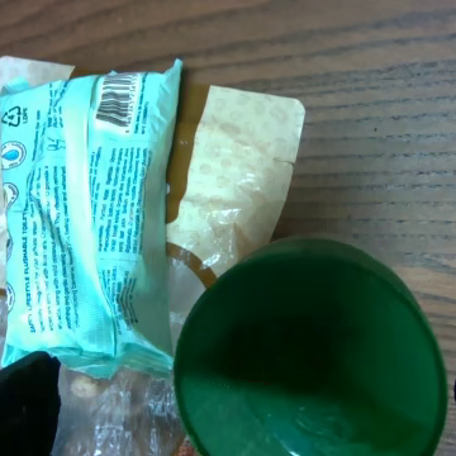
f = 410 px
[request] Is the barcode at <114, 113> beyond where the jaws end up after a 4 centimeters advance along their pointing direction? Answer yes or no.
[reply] yes
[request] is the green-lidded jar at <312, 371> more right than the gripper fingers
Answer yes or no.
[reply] yes
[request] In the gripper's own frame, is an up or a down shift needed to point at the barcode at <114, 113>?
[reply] up
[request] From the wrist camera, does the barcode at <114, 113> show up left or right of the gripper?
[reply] left
